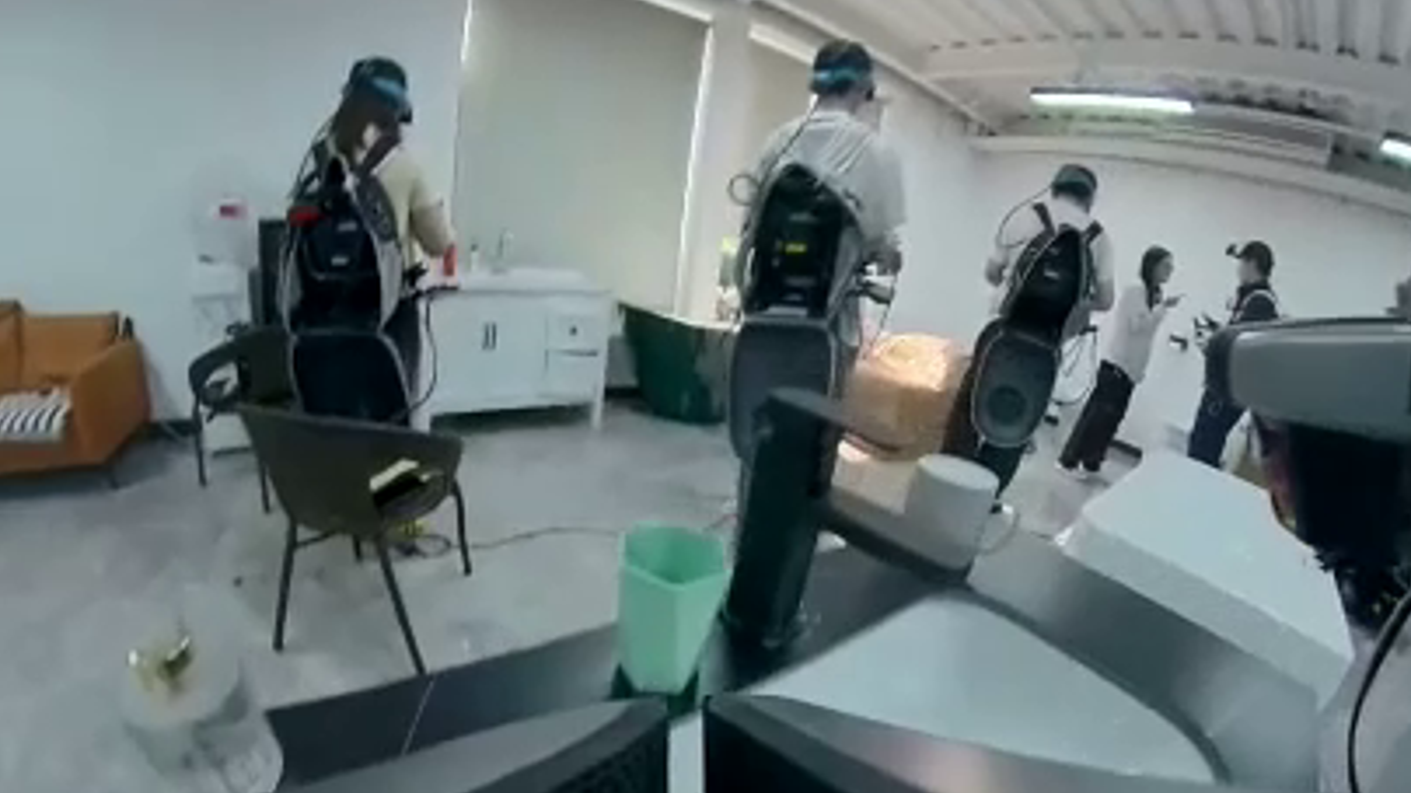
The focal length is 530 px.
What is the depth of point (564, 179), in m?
2.841
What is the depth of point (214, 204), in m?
1.774
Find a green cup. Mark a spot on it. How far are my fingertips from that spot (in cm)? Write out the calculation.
Where the fingertips would meet: pixel (711, 691), depth ≈ 11.0 cm
Green cup: pixel (668, 609), depth ≈ 28.6 cm
Forward = object depth − fingertip depth = 28.6 − 11.0 = 17.6 cm
Right of the fingertips ≈ -1.1 cm
Down from the fingertips ≈ 3.6 cm
Total distance = √(forward² + right² + down²) = √(17.6² + (-1.1)² + 3.6²) = 18.0 cm
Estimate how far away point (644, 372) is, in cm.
309.6
